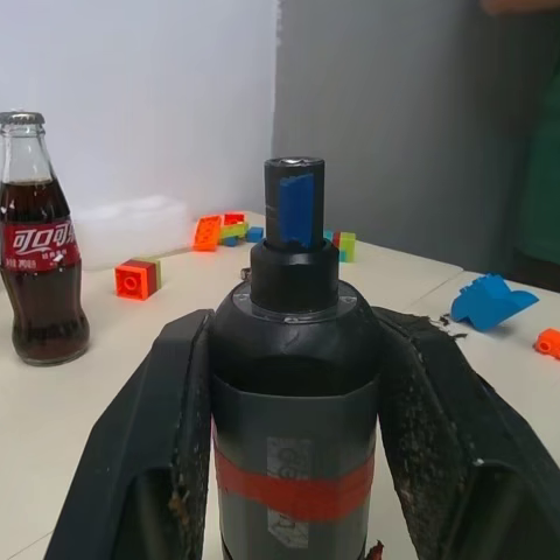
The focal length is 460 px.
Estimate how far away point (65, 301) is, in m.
0.354
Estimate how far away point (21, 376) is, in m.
0.344
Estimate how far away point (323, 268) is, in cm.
8.0
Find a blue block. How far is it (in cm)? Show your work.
Location: (487, 302)
Opposite edges: (478, 279), (502, 321)
Size in the image = √((502 - 478)² + (321 - 279)²) = 48 px
True size ≈ 4.2 cm
Distance = focal length × true size / size in the image = 460 × 4.2 / 48 = 40.2 cm
